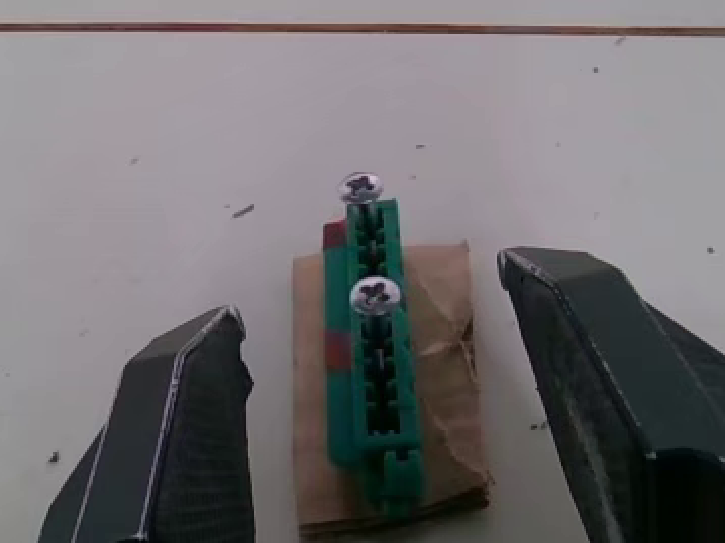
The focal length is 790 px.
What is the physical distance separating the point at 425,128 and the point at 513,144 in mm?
16

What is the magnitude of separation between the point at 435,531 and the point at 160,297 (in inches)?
2.28

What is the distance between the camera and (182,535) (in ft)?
0.216

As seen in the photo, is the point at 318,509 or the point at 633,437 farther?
the point at 318,509

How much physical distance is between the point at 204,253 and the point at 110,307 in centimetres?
1.8

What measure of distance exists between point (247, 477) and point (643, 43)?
12.2 centimetres

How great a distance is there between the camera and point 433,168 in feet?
0.451

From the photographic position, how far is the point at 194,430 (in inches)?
2.93

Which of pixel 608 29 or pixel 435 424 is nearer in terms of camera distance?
pixel 435 424

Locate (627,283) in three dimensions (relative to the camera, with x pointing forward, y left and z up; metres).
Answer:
(0.078, -0.025, -0.001)

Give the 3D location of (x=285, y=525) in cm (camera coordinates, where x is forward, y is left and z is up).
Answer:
(10.3, 1.0, -3.3)

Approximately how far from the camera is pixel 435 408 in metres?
0.108

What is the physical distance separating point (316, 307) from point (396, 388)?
29mm

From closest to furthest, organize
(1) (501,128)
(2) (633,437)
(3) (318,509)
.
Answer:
(2) (633,437), (3) (318,509), (1) (501,128)

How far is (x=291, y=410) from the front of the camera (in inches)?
4.37

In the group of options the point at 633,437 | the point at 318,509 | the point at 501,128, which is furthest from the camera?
the point at 501,128

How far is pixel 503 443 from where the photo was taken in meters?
0.108

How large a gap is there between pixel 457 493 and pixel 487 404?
14 mm

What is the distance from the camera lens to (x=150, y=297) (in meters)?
0.129

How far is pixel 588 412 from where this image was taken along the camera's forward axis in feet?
0.245

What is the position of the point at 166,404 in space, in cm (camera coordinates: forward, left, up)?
(7.2, 1.8, -1.2)

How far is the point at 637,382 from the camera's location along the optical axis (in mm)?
68

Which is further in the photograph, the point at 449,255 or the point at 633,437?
the point at 449,255
